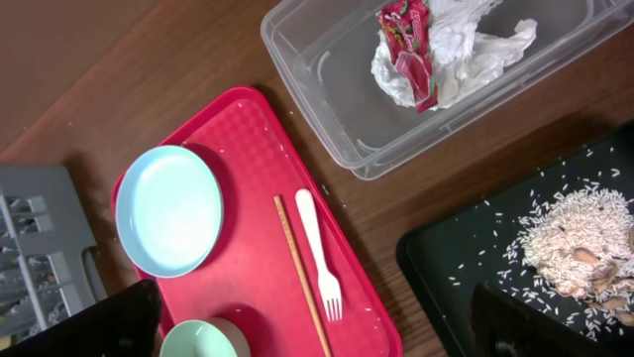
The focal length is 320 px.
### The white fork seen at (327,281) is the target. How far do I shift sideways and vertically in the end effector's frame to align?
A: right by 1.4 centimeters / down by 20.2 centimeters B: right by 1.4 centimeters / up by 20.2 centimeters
A

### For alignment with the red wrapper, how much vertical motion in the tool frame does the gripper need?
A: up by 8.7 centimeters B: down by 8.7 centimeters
A

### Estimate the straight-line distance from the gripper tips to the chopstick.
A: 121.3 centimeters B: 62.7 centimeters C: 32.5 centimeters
C

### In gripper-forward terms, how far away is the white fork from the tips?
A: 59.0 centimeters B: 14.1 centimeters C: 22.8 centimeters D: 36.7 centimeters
C

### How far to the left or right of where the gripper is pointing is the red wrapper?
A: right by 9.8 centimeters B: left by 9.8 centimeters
A

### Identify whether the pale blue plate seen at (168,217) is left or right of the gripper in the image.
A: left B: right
A

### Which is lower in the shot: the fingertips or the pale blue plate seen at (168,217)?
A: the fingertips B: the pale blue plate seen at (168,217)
A

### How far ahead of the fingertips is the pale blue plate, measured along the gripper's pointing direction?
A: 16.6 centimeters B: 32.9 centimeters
B

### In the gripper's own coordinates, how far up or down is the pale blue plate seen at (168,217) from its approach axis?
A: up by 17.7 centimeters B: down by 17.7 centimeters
B

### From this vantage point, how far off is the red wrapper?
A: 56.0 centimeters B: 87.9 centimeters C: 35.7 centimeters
C

